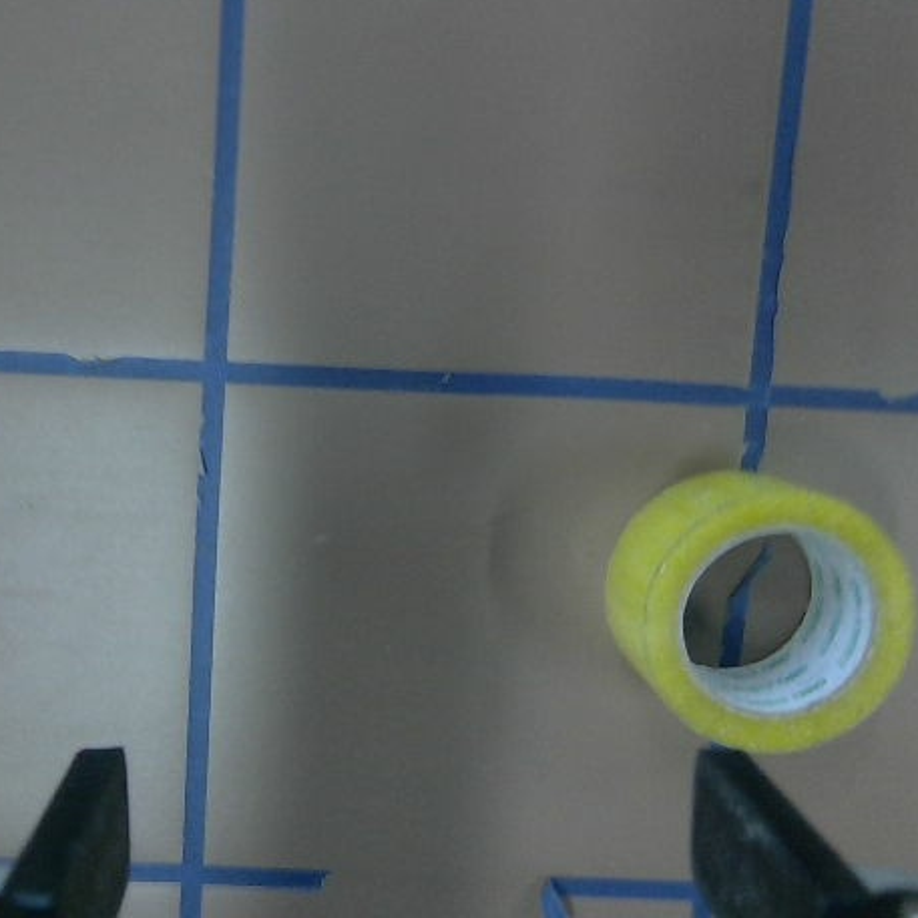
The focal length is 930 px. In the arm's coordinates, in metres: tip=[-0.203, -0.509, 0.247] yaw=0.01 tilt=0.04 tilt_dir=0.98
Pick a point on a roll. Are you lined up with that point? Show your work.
Roll: at (804, 696)
Spot straight below the gripper: (349, 521)
Offset right in the image: about 0.189 m
Offset up in the image: about -0.073 m
Image right, in the arm's axes = (cos(yaw), sin(yaw)) = (cos(0.01), sin(0.01)) = (1.000, 0.010)
Image up, in the arm's axes = (-sin(yaw), cos(yaw)) = (-0.010, 1.000)
Move = offset right * image right + offset up * image up = 0.189 * (1.000, 0.010) + (-0.073) * (-0.010, 1.000) = (0.190, -0.071) m
New position = tip + move = (-0.203, -0.509) + (0.190, -0.071) = (-0.013, -0.580) m
Distance to move = sqrt(0.190^2 + (-0.071)^2) = 0.203 m
Lined up (within 0.02 m)? 0.203 >= 0.02, so no
